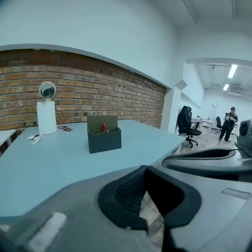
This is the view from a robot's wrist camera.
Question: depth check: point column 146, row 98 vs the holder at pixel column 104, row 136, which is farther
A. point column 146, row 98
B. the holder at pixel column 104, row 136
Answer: A.

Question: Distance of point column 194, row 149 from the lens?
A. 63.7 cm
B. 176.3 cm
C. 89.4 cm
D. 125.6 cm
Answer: B.

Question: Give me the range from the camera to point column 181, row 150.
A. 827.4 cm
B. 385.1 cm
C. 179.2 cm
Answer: C.

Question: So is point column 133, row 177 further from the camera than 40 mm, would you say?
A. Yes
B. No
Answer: A.

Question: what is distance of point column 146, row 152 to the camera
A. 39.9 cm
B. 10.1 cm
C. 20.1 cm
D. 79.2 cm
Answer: A.

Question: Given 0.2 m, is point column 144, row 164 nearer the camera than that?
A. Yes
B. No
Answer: B.

